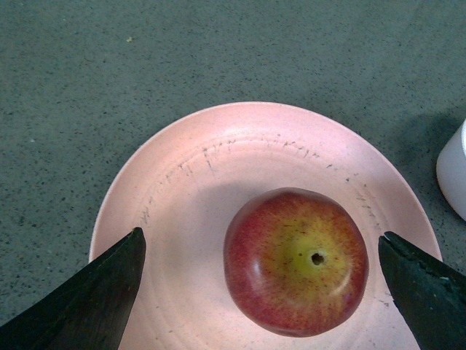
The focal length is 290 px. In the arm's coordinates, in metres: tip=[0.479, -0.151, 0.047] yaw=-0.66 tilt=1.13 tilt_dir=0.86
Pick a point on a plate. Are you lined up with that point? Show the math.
Plate: pixel (190, 182)
Where the gripper would land if it went straight down: (237, 278)
Error right in the picture ≈ -0.029 m
Error up in the picture ≈ 0.084 m
Picture right, in the arm's axes = (cos(yaw), sin(yaw)) = (cos(-0.66), sin(-0.66)) = (0.790, -0.613)
Picture up, in the arm's axes = (-sin(yaw), cos(yaw)) = (0.613, 0.790)
Move = error right × picture right + error up × picture up = -0.029 × (0.790, -0.613) + 0.084 × (0.613, 0.790) = (0.029, 0.084) m
Goal = tip + move = (0.479, -0.151) + (0.029, 0.084) = (0.508, -0.067) m
Length of the move = √(0.029² + 0.084²) = 0.089 m
Lined up (within 0.02 m)? 0.089 ≥ 0.02, so no
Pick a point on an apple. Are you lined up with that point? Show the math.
Apple: pixel (294, 260)
Where the gripper would land if it went straight down: (237, 278)
Error right in the picture ≈ 0.024 m
Error up in the picture ≈ 0.005 m
Picture right, in the arm's axes = (cos(yaw), sin(yaw)) = (cos(-0.66), sin(-0.66)) = (0.790, -0.613)
Picture up, in the arm's axes = (-sin(yaw), cos(yaw)) = (0.613, 0.790)
Move = error right × picture right + error up × picture up = 0.024 × (0.790, -0.613) + 0.005 × (0.613, 0.790) = (0.022, -0.011) m
Goal = tip + move = (0.479, -0.151) + (0.022, -0.011) = (0.501, -0.162) m
Length of the move = √(0.022² + (-0.011)²) = 0.025 m
Lined up (within 0.02 m)? 0.025 ≥ 0.02, so no
